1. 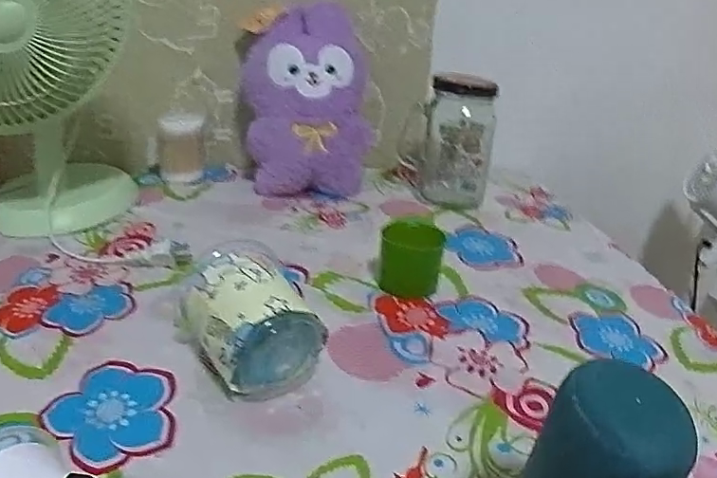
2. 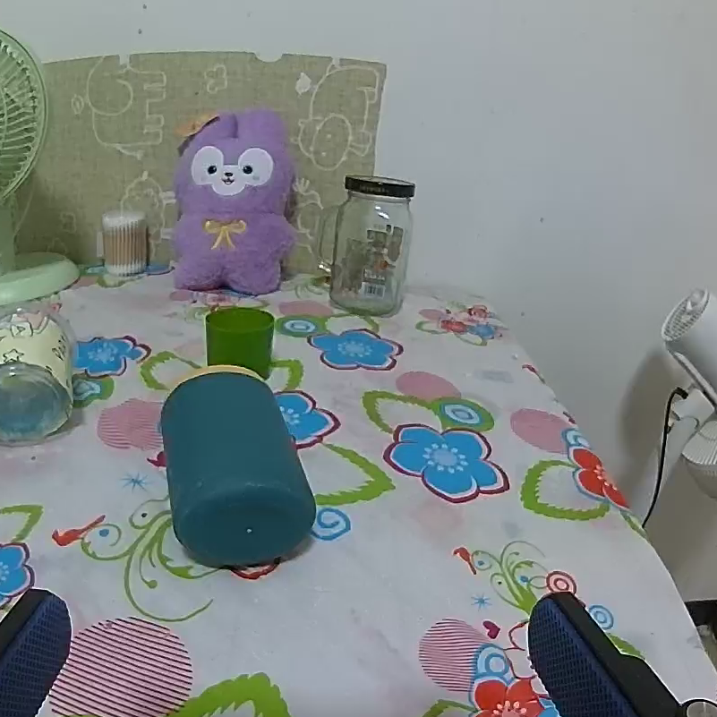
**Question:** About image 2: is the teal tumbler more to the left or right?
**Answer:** Left

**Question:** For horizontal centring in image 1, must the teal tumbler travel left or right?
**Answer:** Left

